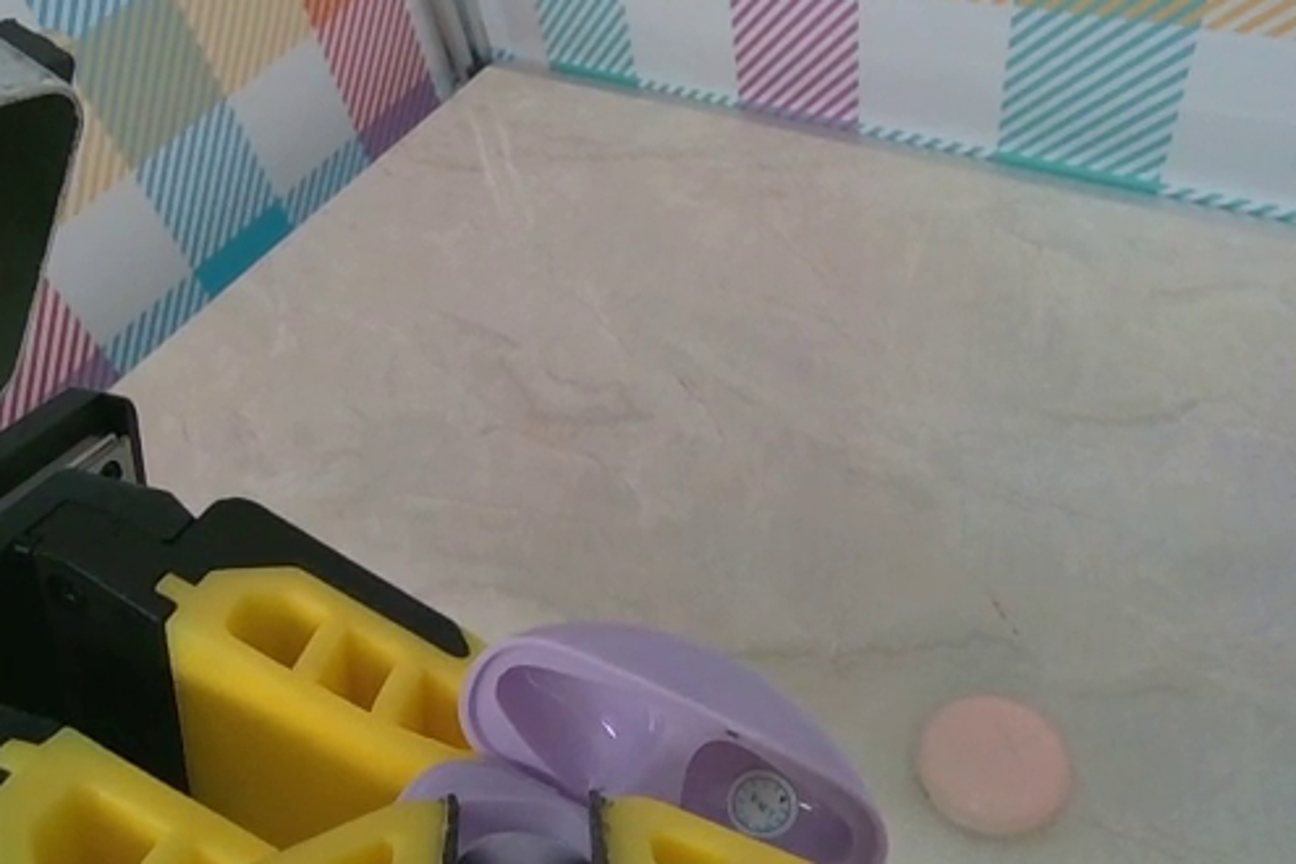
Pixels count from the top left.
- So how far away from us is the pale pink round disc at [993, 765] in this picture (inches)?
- I'd estimate 14.0 in.
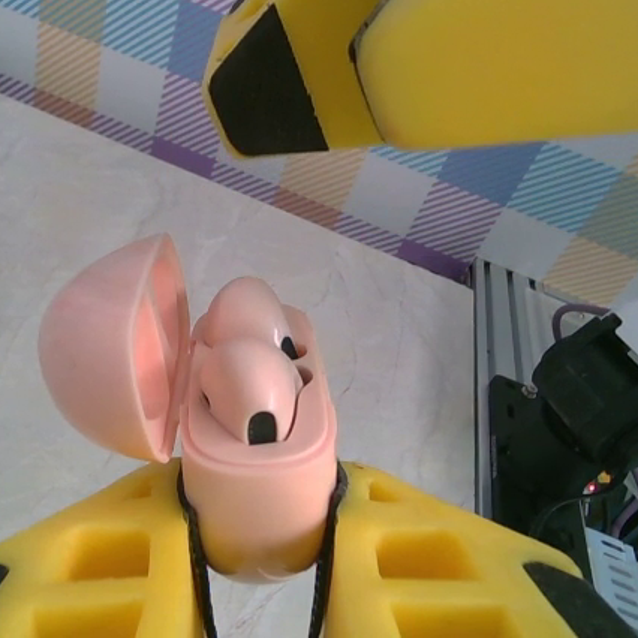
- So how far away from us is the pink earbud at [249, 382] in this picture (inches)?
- I'd estimate 2.8 in.
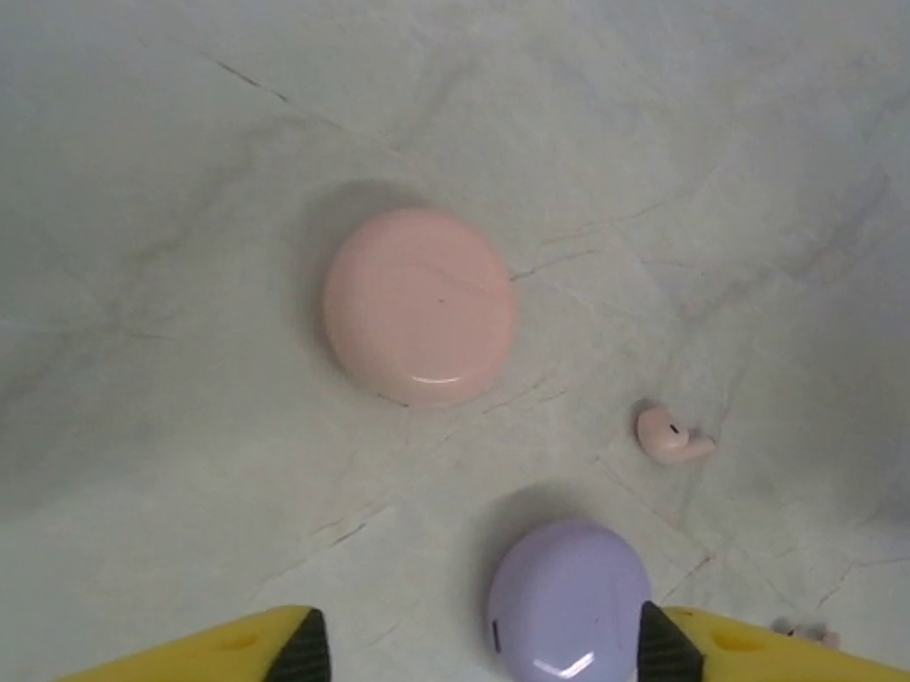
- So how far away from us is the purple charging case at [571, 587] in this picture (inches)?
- I'd estimate 7.0 in.
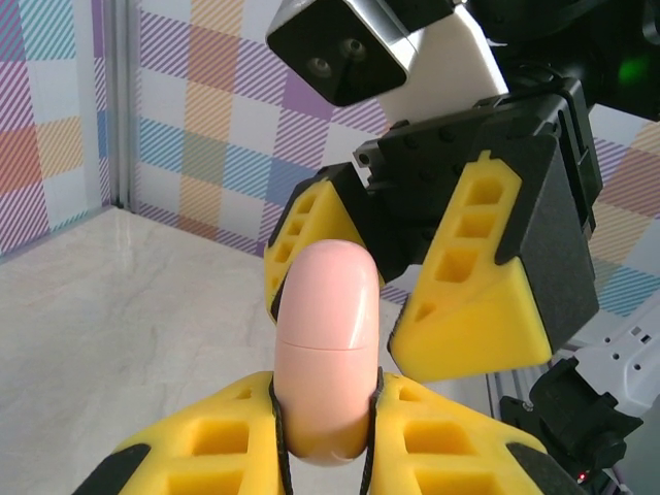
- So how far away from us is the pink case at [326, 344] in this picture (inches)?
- I'd estimate 2.8 in.
